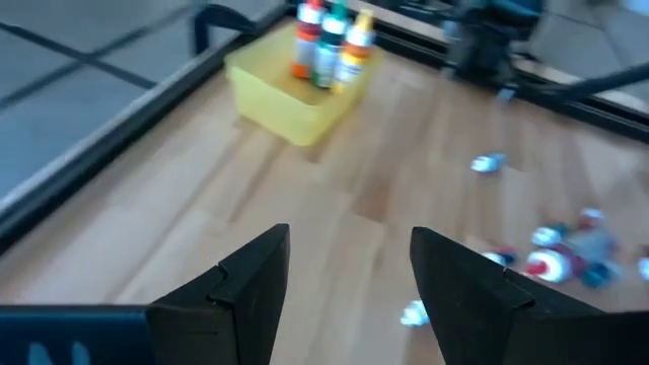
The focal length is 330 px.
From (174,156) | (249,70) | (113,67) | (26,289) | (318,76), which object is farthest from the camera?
(113,67)

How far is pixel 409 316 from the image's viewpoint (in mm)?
278

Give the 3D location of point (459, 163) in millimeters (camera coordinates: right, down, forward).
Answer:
(177, -29, 434)

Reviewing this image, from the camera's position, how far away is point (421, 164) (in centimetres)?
41.8

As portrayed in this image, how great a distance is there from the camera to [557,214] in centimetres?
40.7

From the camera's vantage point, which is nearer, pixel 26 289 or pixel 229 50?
pixel 26 289

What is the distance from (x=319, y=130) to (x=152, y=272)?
0.764 ft

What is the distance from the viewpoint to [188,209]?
1.024ft

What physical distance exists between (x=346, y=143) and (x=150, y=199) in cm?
22.9

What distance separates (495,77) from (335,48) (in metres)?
0.323

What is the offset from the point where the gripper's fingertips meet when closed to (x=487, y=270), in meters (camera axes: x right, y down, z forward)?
(0.026, 0.000, -0.036)

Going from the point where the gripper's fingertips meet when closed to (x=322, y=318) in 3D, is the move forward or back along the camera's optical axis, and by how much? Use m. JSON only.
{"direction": "forward", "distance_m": 0.161}

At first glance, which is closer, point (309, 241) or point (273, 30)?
point (309, 241)

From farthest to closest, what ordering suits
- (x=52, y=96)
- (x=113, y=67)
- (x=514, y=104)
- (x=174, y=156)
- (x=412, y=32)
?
(x=113, y=67) → (x=52, y=96) → (x=412, y=32) → (x=514, y=104) → (x=174, y=156)

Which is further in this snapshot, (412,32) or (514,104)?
(412,32)

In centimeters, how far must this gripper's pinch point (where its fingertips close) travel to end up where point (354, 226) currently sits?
23.0

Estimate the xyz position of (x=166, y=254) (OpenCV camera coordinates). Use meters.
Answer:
(-0.137, 0.060, 0.279)

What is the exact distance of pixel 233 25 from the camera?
19.41 inches

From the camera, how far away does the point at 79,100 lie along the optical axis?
5.002 ft

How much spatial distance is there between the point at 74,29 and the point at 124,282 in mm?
2300

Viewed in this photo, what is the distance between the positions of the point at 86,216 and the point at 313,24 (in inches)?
13.20

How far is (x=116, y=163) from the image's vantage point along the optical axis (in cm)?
32.9

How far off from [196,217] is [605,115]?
683 mm

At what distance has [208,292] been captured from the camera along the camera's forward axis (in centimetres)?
6.1

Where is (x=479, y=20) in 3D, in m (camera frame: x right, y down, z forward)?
(0.253, -0.273, 0.541)

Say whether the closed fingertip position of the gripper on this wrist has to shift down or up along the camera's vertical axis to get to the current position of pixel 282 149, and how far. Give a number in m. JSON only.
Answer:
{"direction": "up", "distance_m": 0.061}

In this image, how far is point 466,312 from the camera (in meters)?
0.074
